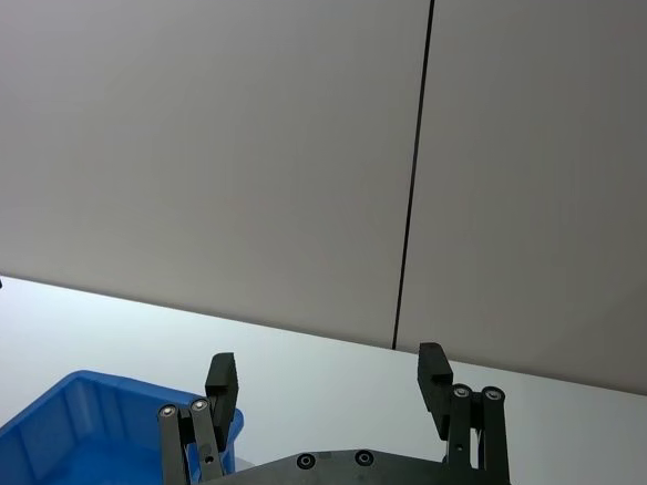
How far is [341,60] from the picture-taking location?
47.1 cm

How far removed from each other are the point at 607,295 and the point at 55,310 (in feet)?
2.363

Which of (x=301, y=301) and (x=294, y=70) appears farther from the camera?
(x=301, y=301)

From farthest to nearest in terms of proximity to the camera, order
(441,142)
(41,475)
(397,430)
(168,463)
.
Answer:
1. (441,142)
2. (397,430)
3. (41,475)
4. (168,463)

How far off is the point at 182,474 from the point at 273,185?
45.0cm

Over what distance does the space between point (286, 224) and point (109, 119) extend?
0.276 meters

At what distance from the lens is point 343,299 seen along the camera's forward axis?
57.3 cm

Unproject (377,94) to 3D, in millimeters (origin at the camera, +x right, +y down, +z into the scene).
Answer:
(58, -159, 473)

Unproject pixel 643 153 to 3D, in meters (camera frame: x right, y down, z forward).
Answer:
(0.307, -0.086, 0.423)

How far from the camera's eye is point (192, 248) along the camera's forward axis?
0.611m

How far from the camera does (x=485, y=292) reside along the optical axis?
0.517 meters

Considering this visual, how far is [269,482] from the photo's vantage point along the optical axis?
9.8cm

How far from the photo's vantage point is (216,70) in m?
0.511

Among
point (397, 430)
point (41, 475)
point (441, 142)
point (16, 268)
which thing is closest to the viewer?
point (41, 475)

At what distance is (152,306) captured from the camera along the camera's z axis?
642 mm

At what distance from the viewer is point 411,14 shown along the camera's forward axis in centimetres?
43.8

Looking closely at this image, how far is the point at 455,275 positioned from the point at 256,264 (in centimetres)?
25.8

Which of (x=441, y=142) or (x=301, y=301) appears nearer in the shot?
(x=441, y=142)

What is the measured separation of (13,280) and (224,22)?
1.798 ft

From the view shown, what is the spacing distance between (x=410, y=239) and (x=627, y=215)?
0.723ft

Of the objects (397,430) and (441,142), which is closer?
(397,430)

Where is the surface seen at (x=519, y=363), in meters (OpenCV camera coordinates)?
(0.241, 0.150, 0.538)

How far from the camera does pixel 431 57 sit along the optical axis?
446 millimetres
